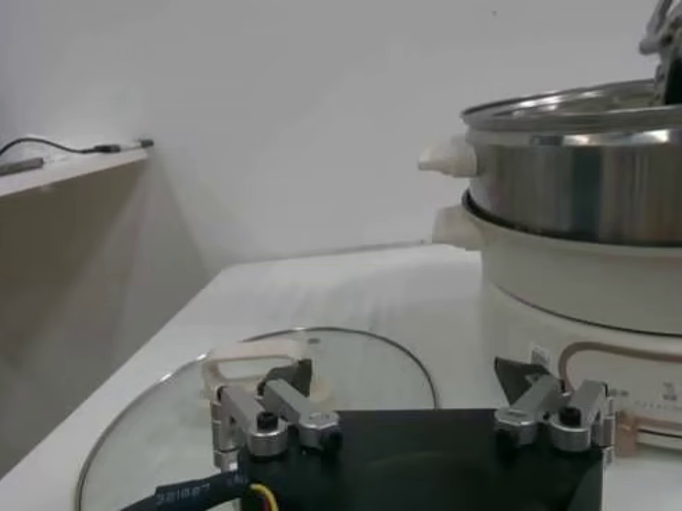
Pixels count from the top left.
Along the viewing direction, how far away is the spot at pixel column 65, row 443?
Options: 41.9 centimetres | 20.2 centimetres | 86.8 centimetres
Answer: 41.9 centimetres
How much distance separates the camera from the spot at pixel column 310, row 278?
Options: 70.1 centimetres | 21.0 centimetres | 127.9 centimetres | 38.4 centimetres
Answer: 70.1 centimetres
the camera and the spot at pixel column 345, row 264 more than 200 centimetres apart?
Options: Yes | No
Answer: No
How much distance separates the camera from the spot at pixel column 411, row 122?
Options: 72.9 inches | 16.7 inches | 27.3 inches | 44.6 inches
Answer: 27.3 inches
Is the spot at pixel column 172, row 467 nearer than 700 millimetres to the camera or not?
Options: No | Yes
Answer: Yes
